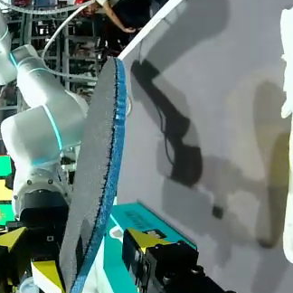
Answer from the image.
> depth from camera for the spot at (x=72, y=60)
around 230.1 centimetres
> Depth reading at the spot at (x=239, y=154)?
around 33.1 centimetres
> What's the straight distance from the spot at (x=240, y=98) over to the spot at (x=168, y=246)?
around 31.9 centimetres
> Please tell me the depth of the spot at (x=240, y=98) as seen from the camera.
around 32.1 centimetres
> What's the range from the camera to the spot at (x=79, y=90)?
around 226.9 centimetres
